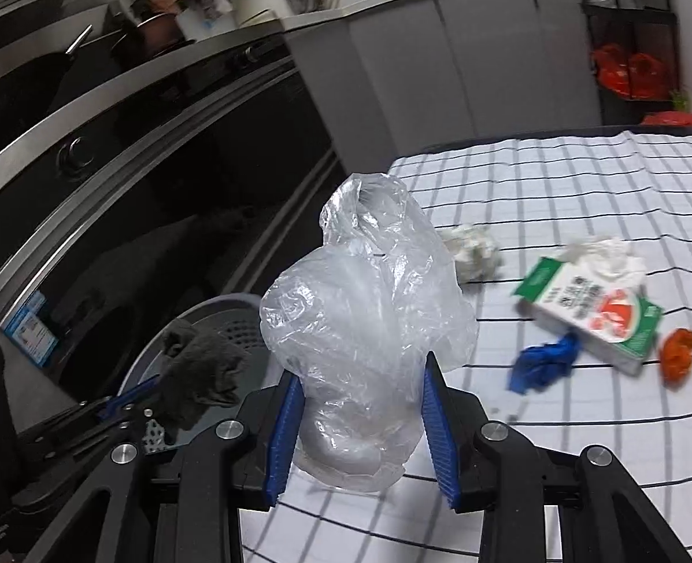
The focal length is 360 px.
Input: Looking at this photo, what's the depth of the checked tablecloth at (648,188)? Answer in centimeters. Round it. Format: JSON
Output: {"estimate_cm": 30}
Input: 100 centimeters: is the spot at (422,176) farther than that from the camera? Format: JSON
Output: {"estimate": false}
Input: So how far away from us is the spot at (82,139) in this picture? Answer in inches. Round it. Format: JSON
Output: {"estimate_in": 13}
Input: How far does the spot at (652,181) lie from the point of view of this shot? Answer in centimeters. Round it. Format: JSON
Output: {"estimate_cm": 30}
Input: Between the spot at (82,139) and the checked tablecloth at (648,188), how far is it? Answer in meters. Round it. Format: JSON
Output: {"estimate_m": 0.71}
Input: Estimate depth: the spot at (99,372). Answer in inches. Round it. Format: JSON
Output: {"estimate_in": 15}
